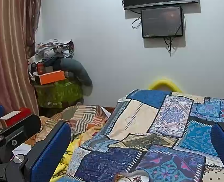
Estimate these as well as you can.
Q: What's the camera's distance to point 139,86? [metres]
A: I'd estimate 1.773 metres.
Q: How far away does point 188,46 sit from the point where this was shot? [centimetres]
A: That's 140.3 centimetres.
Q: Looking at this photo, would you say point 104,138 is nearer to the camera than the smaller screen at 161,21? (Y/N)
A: Y
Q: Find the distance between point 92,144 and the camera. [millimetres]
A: About 665 millimetres.
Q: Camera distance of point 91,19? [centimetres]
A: That's 179.6 centimetres.
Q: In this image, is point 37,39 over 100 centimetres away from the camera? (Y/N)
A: Y
